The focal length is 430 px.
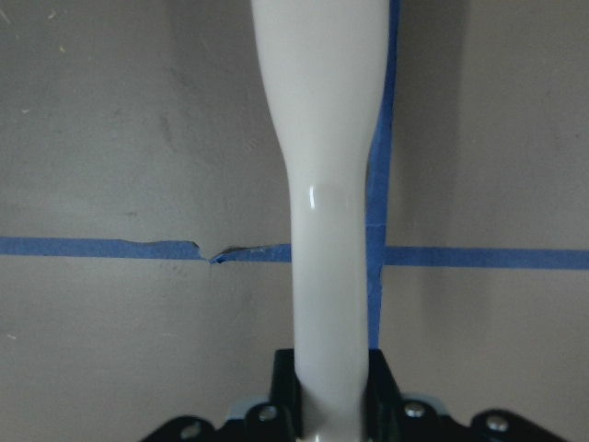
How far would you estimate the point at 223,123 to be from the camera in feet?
0.602

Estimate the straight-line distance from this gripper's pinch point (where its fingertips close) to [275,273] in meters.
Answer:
0.062

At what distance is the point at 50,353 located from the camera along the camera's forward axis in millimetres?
240

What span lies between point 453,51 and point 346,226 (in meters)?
0.091

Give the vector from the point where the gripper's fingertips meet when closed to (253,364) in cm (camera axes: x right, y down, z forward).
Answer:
(-3.5, 1.8, 6.9)

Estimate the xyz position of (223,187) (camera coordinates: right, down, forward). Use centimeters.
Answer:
(-3.3, -1.6, 19.4)

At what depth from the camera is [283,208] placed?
195mm

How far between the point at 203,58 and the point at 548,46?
0.439ft

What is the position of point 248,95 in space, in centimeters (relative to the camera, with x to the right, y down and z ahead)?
(-1.9, -5.3, 17.8)

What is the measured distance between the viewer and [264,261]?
0.206m

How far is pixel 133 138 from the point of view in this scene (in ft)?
0.621

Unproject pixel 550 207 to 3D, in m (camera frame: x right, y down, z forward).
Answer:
(0.110, -0.006, 0.184)

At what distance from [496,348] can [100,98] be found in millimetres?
220

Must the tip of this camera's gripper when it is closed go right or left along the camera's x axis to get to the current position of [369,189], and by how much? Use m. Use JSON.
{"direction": "right", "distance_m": 0.020}

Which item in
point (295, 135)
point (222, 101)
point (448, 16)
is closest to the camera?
point (295, 135)

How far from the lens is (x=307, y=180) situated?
4.89 inches

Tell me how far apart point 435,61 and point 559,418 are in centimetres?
19.7

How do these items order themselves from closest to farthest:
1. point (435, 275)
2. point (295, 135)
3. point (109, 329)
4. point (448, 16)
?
point (295, 135) < point (448, 16) < point (435, 275) < point (109, 329)

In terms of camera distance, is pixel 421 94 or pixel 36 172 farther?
pixel 36 172

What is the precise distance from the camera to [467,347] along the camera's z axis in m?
0.214

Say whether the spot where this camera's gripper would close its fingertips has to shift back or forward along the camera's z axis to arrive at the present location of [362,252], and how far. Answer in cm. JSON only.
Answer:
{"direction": "back", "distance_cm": 3.2}

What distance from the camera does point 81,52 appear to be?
0.178m

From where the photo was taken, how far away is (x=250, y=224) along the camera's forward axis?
0.655 feet

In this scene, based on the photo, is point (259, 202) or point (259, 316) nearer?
point (259, 202)

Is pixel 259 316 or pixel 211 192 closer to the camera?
pixel 211 192

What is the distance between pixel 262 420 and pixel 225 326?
11.6cm

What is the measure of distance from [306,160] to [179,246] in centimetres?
10.7
